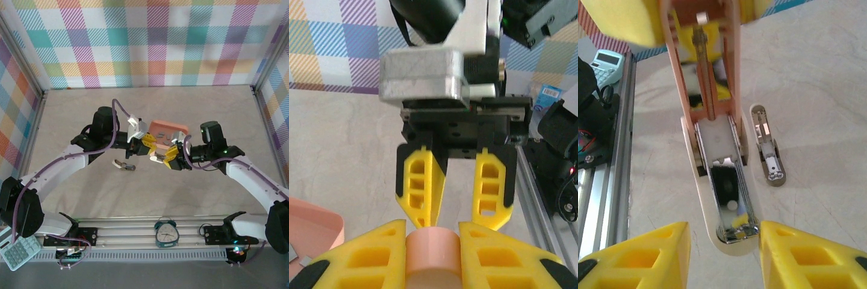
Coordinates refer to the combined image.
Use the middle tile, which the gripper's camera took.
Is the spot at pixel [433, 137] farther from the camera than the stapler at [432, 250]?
yes
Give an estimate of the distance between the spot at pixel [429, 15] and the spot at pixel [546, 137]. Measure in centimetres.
approximately 32.2 cm
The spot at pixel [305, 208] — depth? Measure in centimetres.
approximately 34.6 cm
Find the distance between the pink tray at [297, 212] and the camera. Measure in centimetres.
approximately 36.1 cm
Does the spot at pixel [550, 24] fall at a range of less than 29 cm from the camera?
yes
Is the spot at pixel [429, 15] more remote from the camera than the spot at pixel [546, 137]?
no
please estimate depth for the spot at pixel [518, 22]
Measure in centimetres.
approximately 19.2 cm
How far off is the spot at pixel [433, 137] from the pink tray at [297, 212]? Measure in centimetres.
approximately 30.6 cm
